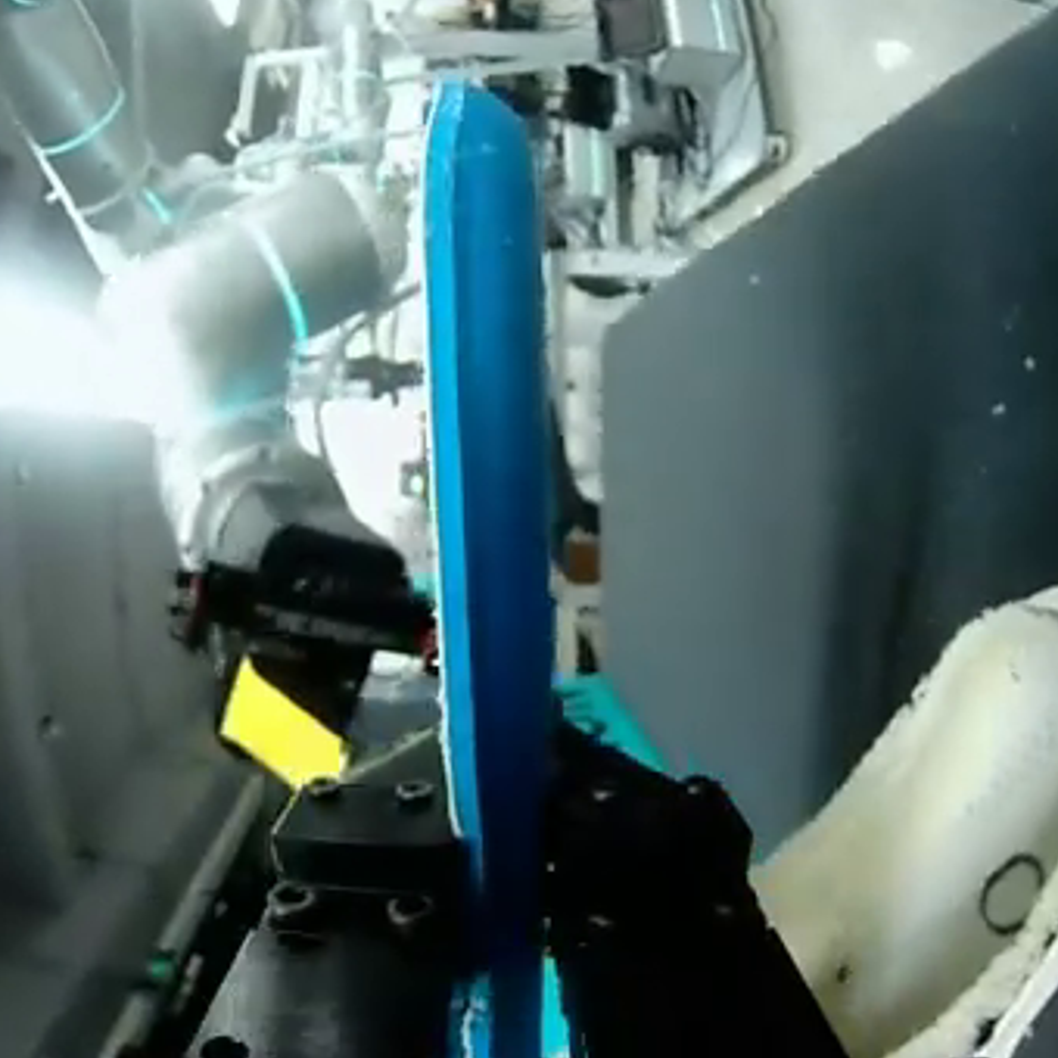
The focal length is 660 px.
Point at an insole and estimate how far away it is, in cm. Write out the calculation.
Pixel: (480, 595)
Opposite edges: (444, 652), (552, 648)
Apparent size = √((552 - 444)² + (652 - 648)²) = 108 px
True size ≈ 1.3 cm
Depth = focal length × true size / apparent size = 660 × 1.3 / 108 = 7.9 cm
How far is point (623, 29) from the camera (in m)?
1.513
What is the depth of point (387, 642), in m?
0.240
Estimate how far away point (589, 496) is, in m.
1.308
